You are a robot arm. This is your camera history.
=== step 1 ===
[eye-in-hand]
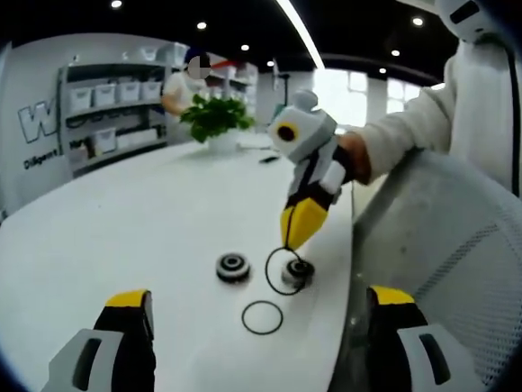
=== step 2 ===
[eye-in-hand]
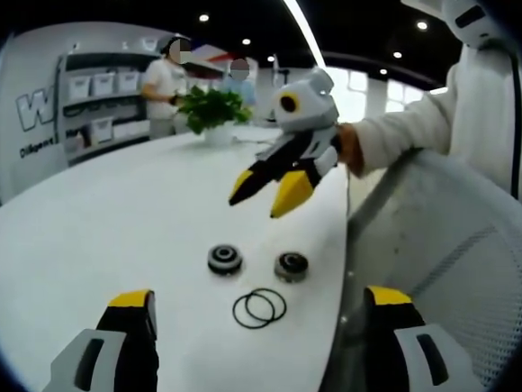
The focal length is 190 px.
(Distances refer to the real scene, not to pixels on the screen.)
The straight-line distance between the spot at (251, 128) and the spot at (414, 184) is one hundred sixty-one centimetres.
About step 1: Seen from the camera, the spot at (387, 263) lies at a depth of twenty-two centimetres.
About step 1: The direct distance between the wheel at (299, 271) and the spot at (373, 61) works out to four hundred ninety-three centimetres.
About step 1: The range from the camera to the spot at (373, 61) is two hundred ninety-nine centimetres.
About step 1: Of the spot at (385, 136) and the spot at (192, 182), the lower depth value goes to the spot at (385, 136).
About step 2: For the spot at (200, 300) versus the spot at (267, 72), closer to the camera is the spot at (200, 300).
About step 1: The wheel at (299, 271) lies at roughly twenty-two centimetres from the camera.
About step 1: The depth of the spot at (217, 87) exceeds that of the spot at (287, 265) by three hundred three centimetres.
